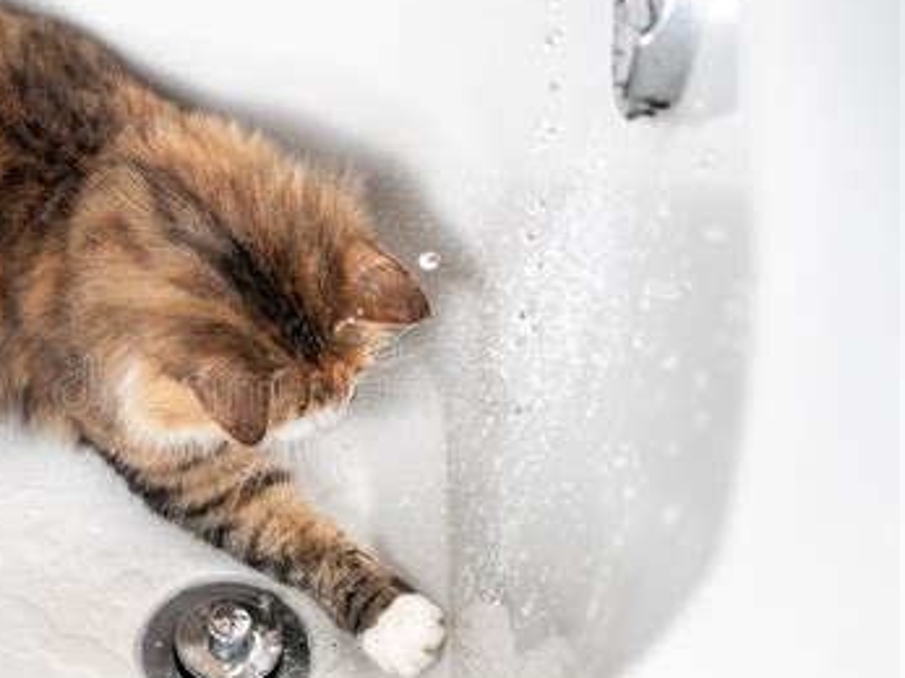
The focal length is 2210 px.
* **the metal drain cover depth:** 934 mm
